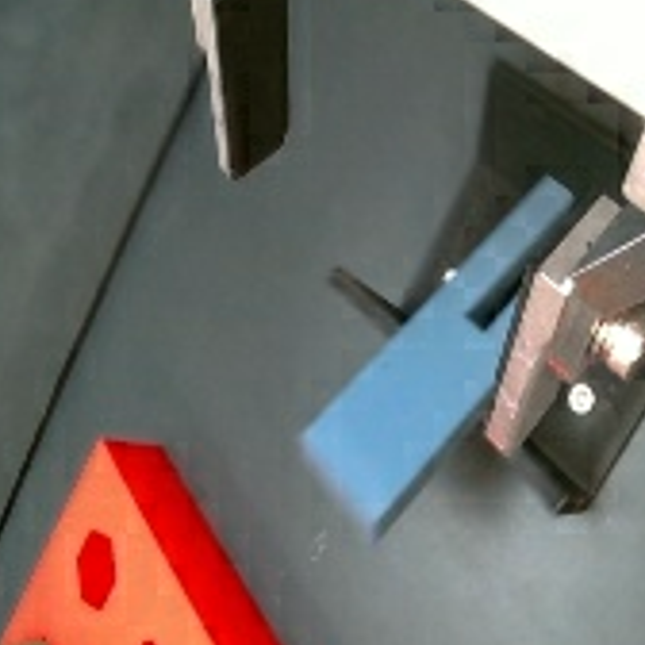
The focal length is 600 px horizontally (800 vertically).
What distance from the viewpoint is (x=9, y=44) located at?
0.405 m

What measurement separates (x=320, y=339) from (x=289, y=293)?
0.106 feet

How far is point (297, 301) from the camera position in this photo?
14.42 inches

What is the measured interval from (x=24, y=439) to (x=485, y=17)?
0.398 metres

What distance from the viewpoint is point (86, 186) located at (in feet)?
1.422

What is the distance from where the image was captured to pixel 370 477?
0.214m

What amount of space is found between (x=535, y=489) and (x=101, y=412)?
32.8 centimetres

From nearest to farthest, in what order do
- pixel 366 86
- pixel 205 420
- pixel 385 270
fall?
pixel 385 270 < pixel 366 86 < pixel 205 420

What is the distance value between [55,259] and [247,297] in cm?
15.8

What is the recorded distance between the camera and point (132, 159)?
435 mm

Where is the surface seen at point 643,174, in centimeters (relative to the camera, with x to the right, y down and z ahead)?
(5.1, -1.8, 9.6)

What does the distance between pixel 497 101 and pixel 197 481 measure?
24.6cm

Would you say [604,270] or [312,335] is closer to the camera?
[604,270]

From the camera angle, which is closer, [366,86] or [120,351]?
[366,86]

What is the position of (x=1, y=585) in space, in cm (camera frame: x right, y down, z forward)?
(-25.9, 16.0, 47.5)

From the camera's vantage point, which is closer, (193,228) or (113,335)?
(193,228)

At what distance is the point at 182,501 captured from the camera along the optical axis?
37.7 cm

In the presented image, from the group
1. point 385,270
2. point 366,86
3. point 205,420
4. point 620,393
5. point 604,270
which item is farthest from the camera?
point 205,420

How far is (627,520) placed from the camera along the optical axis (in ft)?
0.850

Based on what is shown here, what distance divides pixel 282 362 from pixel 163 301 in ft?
0.358

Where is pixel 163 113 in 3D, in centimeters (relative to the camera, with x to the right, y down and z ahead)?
(-11.1, -10.9, 43.1)

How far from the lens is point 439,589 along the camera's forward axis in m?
0.297

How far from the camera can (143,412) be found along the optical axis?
420 millimetres
